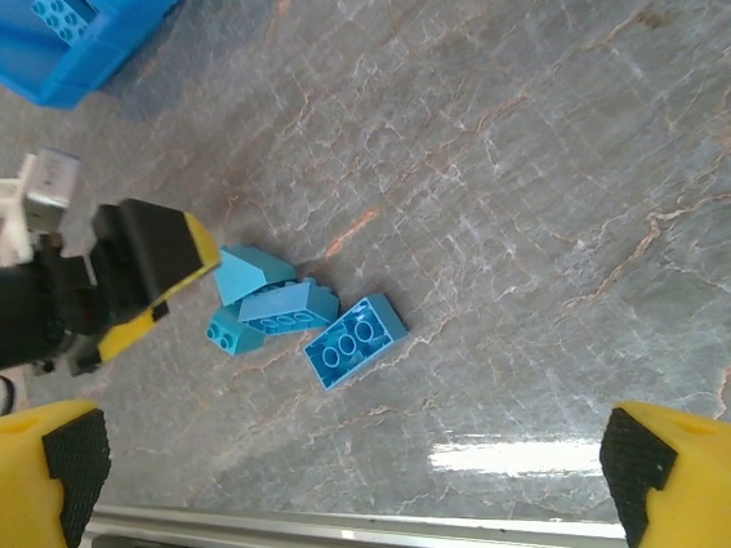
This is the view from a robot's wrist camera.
**In this photo, with respect to the light blue brick @ <248, 270>, does the light blue lego @ <368, 329> appear left or right?**
right

**Quick one: the light blue brick @ <248, 270> wider than 3.1 cm? Reply YES or NO.**
YES

**Would you say the light blue lego @ <368, 329> is wider than 6.6 cm? Reply YES or NO.**
NO

